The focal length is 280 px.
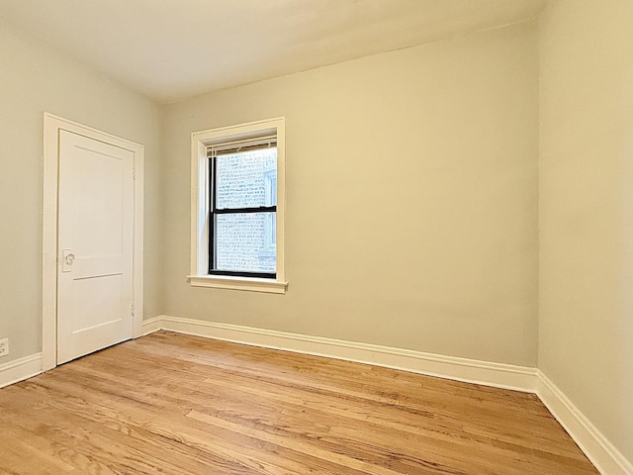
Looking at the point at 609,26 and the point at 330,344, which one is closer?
the point at 609,26

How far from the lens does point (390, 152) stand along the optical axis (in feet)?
7.82

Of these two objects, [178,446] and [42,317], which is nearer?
[178,446]

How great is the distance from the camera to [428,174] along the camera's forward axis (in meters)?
2.28

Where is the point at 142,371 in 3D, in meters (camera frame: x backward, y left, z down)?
(-2.30, 1.43, 1.10)

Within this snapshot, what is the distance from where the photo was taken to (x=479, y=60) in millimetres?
2139

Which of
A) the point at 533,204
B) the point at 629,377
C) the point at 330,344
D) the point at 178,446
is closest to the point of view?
the point at 629,377

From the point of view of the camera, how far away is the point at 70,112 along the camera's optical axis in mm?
2463

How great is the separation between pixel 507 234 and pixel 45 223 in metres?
3.64

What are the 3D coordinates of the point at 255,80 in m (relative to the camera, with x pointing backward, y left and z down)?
(-2.86, 0.62, -1.60)

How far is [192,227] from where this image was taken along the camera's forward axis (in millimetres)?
3186

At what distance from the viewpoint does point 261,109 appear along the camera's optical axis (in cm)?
286

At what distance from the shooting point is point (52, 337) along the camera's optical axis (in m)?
2.33

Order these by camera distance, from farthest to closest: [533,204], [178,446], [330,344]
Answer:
1. [330,344]
2. [533,204]
3. [178,446]

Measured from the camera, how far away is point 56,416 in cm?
170

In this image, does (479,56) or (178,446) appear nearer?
(178,446)

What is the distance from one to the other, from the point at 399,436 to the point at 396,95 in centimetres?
245

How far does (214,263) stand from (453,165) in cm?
269

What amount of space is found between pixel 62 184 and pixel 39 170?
17 centimetres

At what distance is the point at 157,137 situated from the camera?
3.30m

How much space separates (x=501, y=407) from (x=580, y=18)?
2.37 meters

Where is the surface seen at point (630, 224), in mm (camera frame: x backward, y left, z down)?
(-1215, -1366, -58)

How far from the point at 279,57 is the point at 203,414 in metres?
2.82
